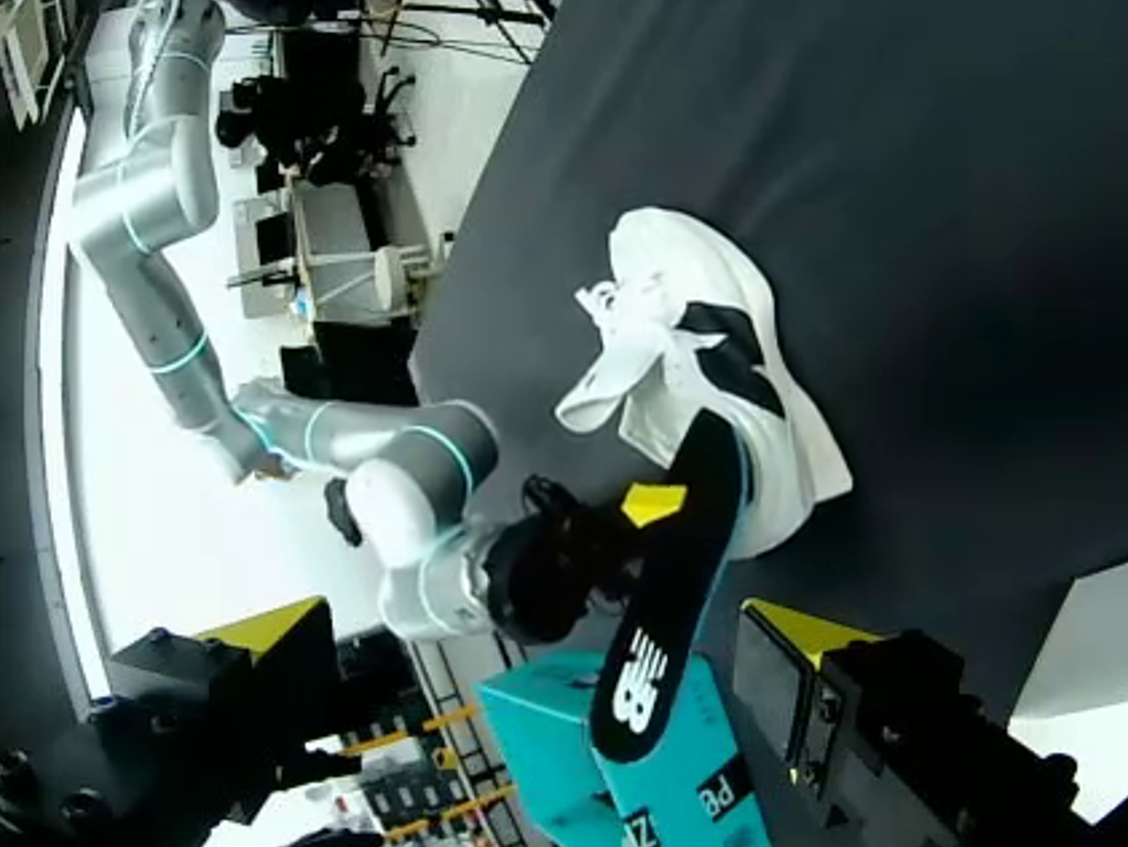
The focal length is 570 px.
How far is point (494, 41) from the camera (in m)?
2.174
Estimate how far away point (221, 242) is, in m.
3.525
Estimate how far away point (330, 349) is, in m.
2.059
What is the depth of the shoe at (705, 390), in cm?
42.1
